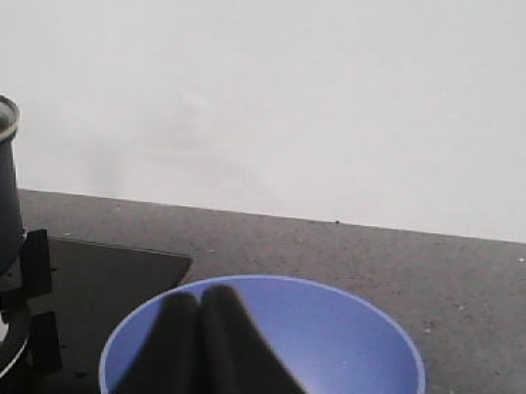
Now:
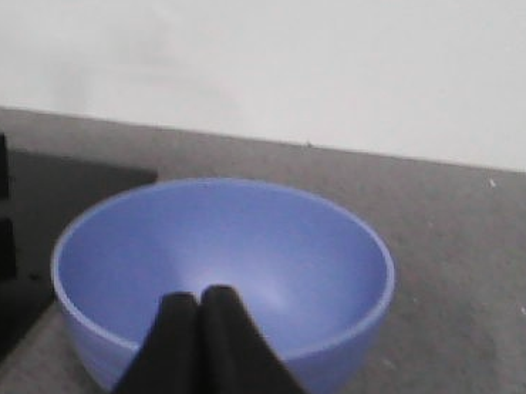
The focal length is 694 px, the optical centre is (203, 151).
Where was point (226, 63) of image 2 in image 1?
[255, 145]
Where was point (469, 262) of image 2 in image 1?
[503, 348]
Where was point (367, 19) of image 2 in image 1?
[389, 103]
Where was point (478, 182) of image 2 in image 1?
[508, 260]
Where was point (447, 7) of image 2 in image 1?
[467, 91]
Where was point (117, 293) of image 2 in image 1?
out of view
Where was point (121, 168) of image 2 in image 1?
[157, 253]
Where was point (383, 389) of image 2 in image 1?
out of view
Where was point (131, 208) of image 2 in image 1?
hidden
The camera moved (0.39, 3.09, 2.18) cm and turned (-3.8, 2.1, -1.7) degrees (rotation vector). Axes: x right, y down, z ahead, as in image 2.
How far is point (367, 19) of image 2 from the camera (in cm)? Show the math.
In image 1: (389, 103)
Lens distortion: small
With the camera's turn undone = (389, 103) rotated by (3.8, -2.1, 1.7) degrees = (365, 62)
Disparity in y = 62 - 19 = 43 px
Pixels from centre = 62 - 151 = -89 px
Depth = (focal length × move down - pixels from centre × move ahead) / disparity = (694 × 3.09 - (-89) × 2.18) / 43 = (2144.46 - (-194.02)) / 43 = 2338.48 / 43 = 54.4 cm
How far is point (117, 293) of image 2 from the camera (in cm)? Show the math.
In image 1: out of view, so can't triangulate
Depth by eye ≈ 34.2 cm
